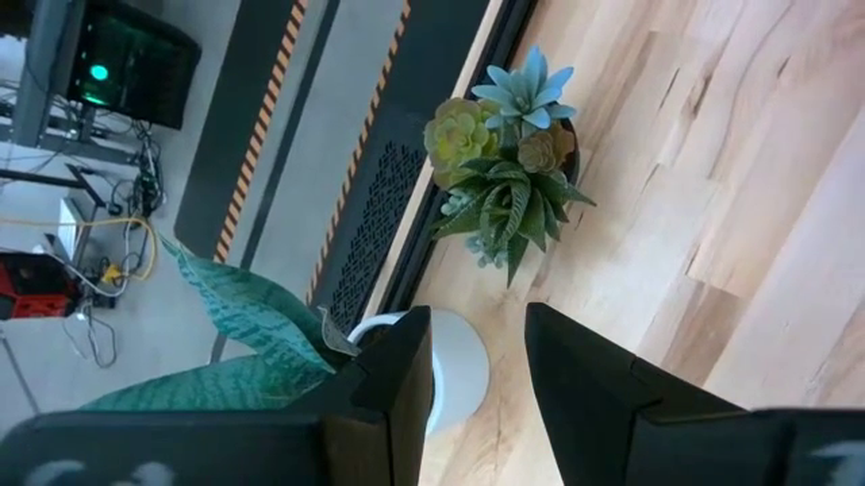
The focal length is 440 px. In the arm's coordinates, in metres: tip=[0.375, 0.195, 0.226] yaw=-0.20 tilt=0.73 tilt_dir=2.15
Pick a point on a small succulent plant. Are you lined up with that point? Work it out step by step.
Small succulent plant: at (506, 208)
Spot straight below the gripper: (630, 317)
Offset right in the image ≈ -0.046 m
Offset up in the image ≈ 0.062 m
Image right, in the arm's axes = (cos(yaw), sin(yaw)) = (cos(-0.20), sin(-0.20)) = (0.980, -0.199)
Image up, in the arm's axes = (-sin(yaw), cos(yaw)) = (0.199, 0.980)
Move = offset right · image right + offset up · image up = -0.046 · (0.980, -0.199) + 0.062 · (0.199, 0.980) = (-0.033, 0.070) m
New position = tip + move = (0.375, 0.195) + (-0.033, 0.070) = (0.342, 0.265) m
Distance to move = √((-0.033)² + 0.070²) = 0.077 m
Lined up (within 0.02 m)? 0.077 ≥ 0.02, so no
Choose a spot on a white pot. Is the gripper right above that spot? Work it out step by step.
White pot: at (461, 359)
Spot straight below the gripper: (630, 317)
Offset right in the image ≈ -0.113 m
Offset up in the image ≈ -0.031 m
Image right, in the arm's axes = (cos(yaw), sin(yaw)) = (cos(-0.20), sin(-0.20)) = (0.980, -0.199)
Image up, in the arm's axes = (-sin(yaw), cos(yaw)) = (0.199, 0.980)
Move = offset right · image right + offset up · image up = -0.113 · (0.980, -0.199) + (-0.031) · (0.199, 0.980) = (-0.117, -0.008) m
New position = tip + move = (0.375, 0.195) + (-0.117, -0.008) = (0.258, 0.187) m
Distance to move = √((-0.117)² + (-0.008)²) = 0.117 m
Lined up (within 0.02 m)? 0.117 ≥ 0.02, so no
